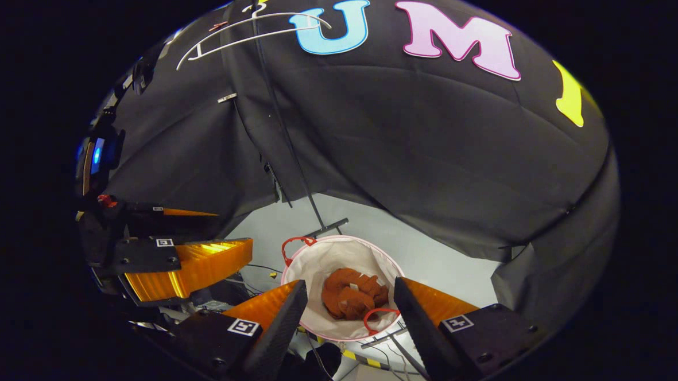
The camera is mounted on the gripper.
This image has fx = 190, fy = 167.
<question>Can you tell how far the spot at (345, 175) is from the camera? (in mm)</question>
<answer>1010 millimetres from the camera.</answer>
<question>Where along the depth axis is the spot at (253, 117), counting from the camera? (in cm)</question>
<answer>It's 84.2 centimetres away.</answer>
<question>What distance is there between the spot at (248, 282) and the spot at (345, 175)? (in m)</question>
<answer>It comes to 0.940 metres.</answer>
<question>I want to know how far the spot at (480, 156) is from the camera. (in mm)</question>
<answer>Approximately 472 millimetres.</answer>
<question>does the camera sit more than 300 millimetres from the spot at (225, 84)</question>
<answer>Yes.</answer>
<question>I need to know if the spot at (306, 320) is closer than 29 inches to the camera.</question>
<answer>Yes.</answer>
